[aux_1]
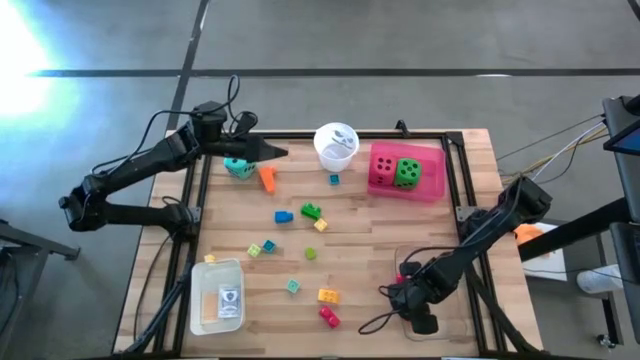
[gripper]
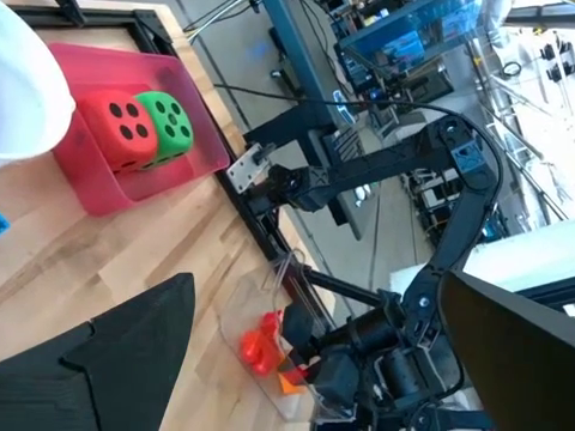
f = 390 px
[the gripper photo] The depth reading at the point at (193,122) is 628 millimeters.
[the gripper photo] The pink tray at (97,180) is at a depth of 409 millimeters.
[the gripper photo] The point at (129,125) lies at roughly 428 millimeters from the camera.
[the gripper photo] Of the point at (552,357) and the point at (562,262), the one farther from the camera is the point at (562,262).
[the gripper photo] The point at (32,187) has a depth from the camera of 391 millimeters.
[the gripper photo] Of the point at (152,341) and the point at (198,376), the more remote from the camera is the point at (198,376).
